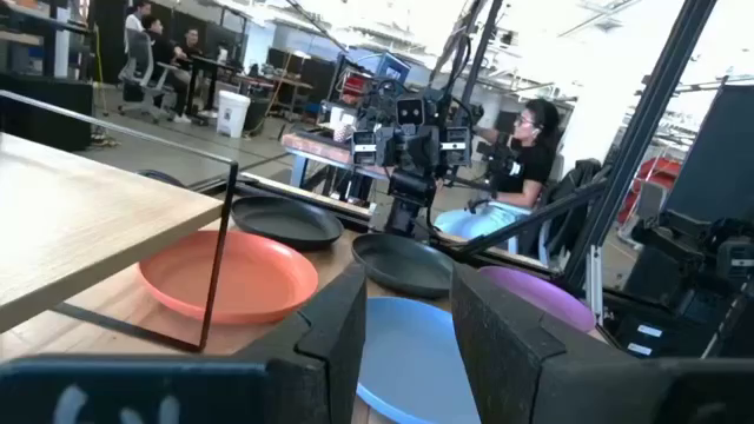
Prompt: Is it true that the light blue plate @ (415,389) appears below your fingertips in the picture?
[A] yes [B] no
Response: [A] yes

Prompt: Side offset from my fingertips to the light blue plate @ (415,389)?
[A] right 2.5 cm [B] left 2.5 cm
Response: [A] right 2.5 cm

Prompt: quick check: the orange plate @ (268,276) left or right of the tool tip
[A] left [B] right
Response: [A] left

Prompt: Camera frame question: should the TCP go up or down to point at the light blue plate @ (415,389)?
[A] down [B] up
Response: [A] down

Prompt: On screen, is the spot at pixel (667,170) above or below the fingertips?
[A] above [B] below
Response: [A] above

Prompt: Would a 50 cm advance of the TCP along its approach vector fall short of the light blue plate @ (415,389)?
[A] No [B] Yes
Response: [A] No

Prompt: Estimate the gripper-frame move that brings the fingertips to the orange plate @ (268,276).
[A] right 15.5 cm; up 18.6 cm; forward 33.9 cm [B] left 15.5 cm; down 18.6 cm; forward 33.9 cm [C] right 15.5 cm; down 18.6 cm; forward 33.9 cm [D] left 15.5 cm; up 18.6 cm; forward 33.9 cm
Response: [B] left 15.5 cm; down 18.6 cm; forward 33.9 cm

